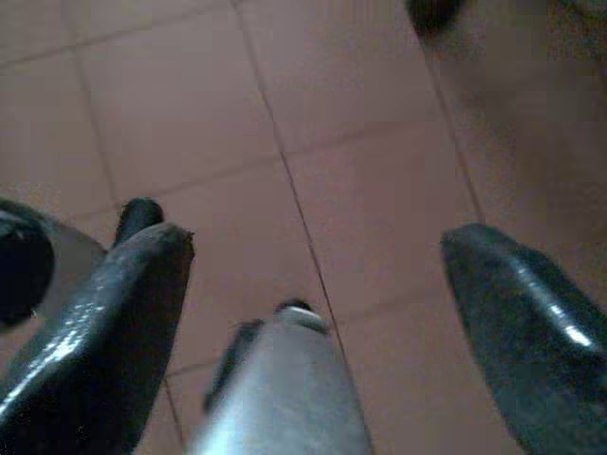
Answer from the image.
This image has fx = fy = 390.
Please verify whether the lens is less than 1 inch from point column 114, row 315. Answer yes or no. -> no
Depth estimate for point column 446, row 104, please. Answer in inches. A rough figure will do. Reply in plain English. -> Along the camera's viewing axis, point column 446, row 104 is 27 inches out.
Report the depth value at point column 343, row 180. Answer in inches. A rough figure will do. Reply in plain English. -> In this image, the depth of point column 343, row 180 is roughly 26 inches.
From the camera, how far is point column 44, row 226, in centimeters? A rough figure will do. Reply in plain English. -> In this image, the depth of point column 44, row 226 is roughly 33 centimeters.
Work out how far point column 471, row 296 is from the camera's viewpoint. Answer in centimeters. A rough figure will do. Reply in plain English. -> Point column 471, row 296 appears at a camera distance of 9 centimeters.
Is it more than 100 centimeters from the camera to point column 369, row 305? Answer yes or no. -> no
